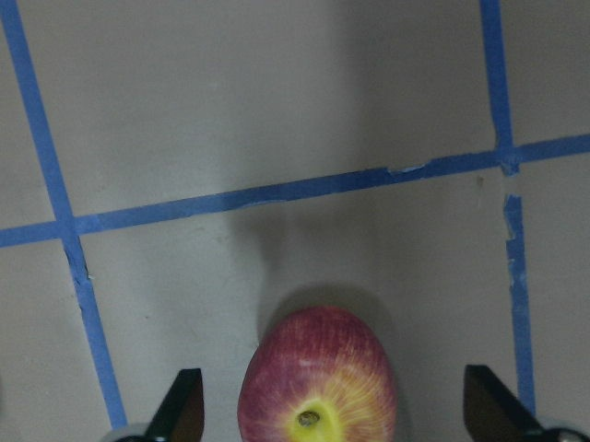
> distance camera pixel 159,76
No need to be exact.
216 mm
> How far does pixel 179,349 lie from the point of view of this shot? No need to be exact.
244 mm
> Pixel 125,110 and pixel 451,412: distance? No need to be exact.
249 mm
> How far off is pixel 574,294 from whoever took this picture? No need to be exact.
239 mm
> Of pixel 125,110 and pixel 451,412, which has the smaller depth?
pixel 125,110
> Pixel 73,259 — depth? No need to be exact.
233 mm
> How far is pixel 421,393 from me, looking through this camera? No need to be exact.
249 mm
